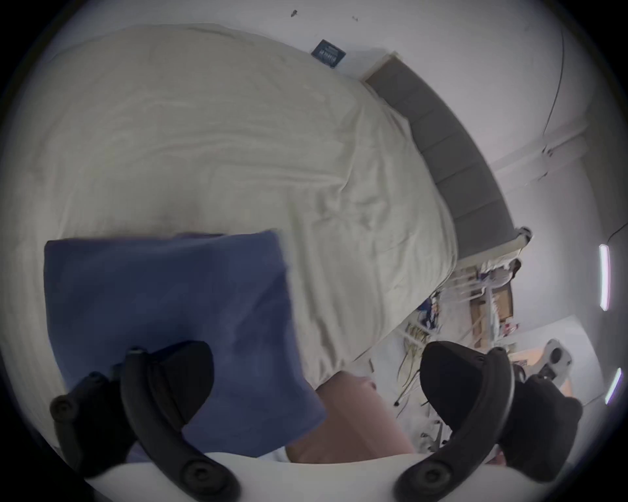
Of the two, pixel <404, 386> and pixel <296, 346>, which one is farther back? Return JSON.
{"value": "pixel <404, 386>"}
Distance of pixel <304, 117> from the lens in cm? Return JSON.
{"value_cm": 30.3}
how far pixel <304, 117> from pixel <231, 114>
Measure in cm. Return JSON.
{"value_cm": 15.4}
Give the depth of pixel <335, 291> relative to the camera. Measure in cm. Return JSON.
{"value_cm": 23.9}
